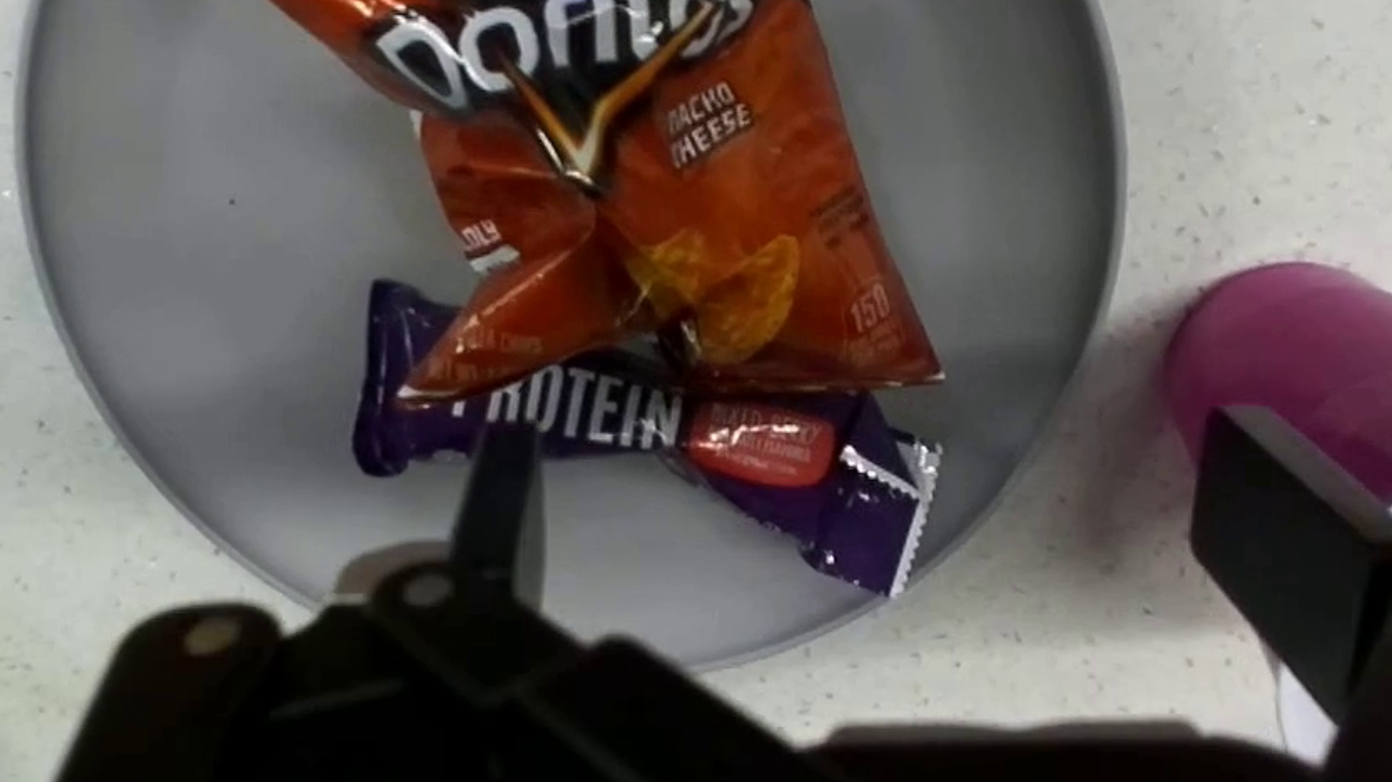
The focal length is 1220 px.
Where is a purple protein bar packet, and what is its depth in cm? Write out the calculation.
Position in the image: (819, 470)
Edges: (366, 374), (929, 506)
Span in the image = sqrt((929 - 366)**2 + (506 - 374)**2) = 578 px
Physical span ~ 14.4 cm
Distance = focal length * physical span / span in the image = 1220 * 14.4 / 578 = 30.4 cm
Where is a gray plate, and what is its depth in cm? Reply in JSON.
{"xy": [224, 182], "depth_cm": 30.9}
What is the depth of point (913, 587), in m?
0.350
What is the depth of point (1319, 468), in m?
0.140
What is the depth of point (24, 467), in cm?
35.1
